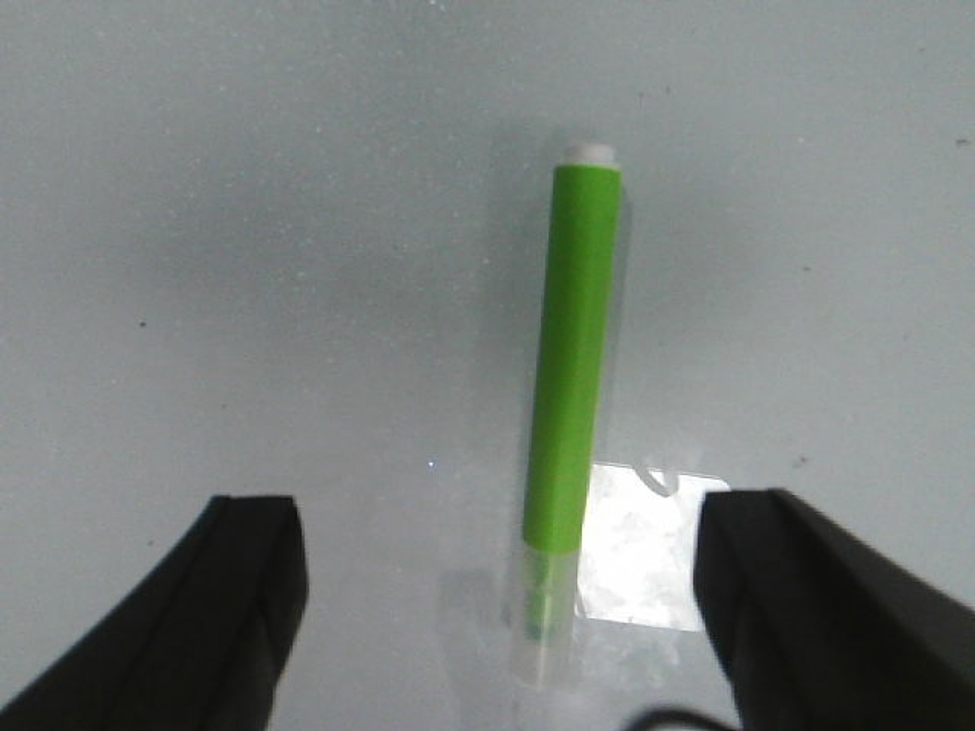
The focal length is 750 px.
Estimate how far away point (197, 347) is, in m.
0.20
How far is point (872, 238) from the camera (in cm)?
18.1
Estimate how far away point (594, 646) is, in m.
0.20
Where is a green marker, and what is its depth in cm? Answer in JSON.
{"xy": [587, 183], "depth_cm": 16.8}
